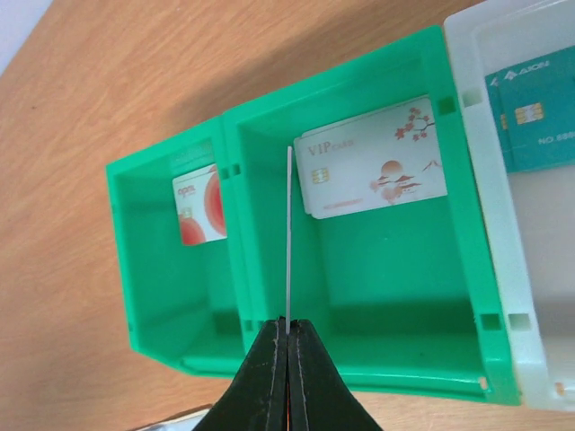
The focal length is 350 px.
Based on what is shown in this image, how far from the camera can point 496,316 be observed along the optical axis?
0.448 feet

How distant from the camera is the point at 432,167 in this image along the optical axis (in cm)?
19.6

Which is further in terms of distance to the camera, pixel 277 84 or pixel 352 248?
pixel 277 84

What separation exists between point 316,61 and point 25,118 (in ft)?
1.507

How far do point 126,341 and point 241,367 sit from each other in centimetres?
38.3

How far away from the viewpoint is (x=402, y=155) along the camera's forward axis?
0.204m

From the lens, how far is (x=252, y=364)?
0.223 ft

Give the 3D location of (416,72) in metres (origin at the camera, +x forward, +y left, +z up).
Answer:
(0.165, -0.062, 0.066)

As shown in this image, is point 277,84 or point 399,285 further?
point 277,84

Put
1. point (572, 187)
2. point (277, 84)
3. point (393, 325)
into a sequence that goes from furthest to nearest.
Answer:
point (277, 84) → point (393, 325) → point (572, 187)

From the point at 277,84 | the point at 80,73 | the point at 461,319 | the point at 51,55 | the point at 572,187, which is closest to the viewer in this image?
the point at 572,187

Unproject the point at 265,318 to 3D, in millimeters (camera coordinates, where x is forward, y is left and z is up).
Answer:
(193, 11, -58)

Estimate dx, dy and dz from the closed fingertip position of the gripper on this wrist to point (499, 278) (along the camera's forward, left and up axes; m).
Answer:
(0.040, -0.082, 0.008)

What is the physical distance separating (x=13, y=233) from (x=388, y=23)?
58.4 cm

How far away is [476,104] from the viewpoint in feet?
0.451

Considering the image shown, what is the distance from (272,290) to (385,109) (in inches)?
4.87

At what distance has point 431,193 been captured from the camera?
0.648ft

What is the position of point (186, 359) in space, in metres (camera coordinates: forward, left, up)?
(0.278, 0.078, -0.116)

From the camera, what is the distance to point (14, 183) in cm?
52.2

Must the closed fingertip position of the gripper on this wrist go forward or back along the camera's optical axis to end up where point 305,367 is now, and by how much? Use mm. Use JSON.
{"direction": "back", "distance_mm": 28}

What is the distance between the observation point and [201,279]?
315mm

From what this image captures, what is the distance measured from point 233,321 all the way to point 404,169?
19.4 centimetres

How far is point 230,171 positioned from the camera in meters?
0.203

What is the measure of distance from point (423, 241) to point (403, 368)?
0.252 feet

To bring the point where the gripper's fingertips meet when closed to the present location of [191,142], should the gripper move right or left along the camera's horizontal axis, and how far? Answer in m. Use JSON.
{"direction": "left", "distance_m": 0.059}

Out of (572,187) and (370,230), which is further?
(370,230)

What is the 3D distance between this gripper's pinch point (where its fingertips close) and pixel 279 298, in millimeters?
109
